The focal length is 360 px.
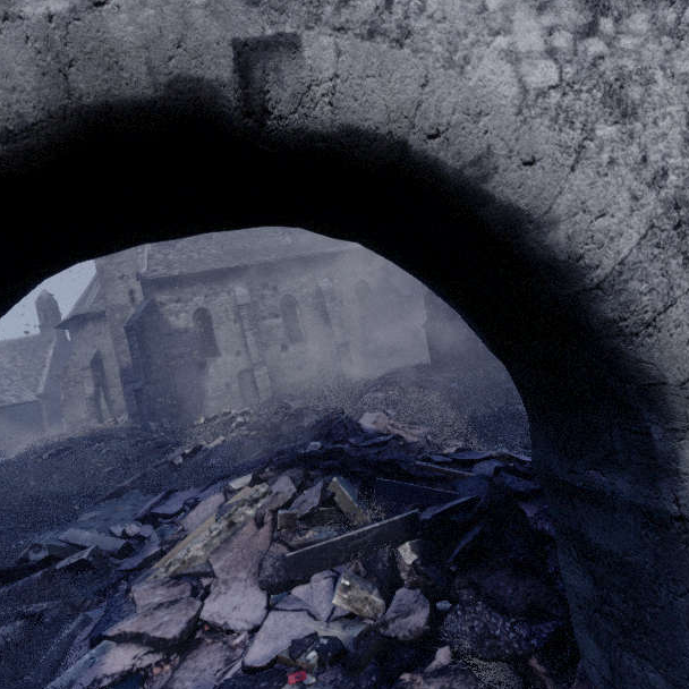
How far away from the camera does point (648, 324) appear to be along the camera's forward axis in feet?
3.45

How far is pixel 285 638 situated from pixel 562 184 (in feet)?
11.6

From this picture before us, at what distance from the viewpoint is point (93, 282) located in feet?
80.2

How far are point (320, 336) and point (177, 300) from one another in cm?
734

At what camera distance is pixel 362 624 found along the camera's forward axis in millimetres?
2890

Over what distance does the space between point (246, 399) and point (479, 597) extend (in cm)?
1718

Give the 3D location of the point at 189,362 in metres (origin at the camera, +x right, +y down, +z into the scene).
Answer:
(-7.63, 0.86, 18.00)

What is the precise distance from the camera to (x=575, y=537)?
1685 mm

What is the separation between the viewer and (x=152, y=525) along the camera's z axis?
5.94 m

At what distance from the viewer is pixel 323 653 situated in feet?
8.88

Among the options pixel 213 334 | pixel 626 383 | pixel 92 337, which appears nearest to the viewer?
pixel 626 383

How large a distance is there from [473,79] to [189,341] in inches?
743

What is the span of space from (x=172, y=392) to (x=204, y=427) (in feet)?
20.0

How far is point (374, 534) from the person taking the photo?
139 inches

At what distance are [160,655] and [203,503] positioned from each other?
7.14 feet

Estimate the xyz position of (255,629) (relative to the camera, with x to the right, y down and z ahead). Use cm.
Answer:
(-77, 245, 315)

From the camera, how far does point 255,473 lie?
206 inches

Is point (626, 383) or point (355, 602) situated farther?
point (355, 602)

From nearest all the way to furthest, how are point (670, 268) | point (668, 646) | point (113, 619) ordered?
point (670, 268) → point (668, 646) → point (113, 619)

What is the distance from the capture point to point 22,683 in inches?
112

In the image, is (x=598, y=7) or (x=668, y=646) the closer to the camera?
(x=598, y=7)

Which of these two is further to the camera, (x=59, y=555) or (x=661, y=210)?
(x=59, y=555)

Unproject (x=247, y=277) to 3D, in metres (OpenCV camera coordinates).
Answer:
(-5.05, -3.52, 18.92)
